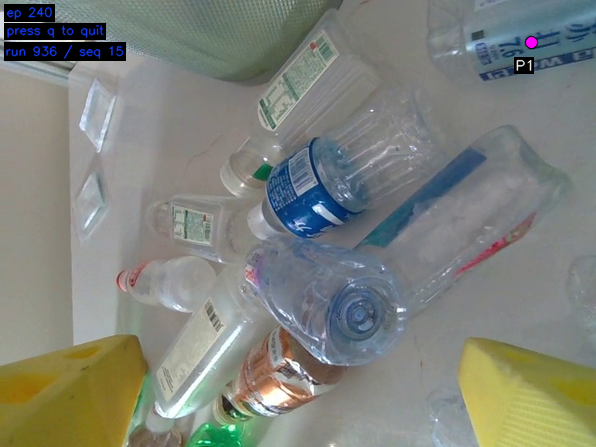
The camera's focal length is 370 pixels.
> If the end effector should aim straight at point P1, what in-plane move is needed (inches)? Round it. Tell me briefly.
Move 4 inches to the right and 3 inches up.
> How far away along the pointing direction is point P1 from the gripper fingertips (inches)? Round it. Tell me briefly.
Still 5 inches.
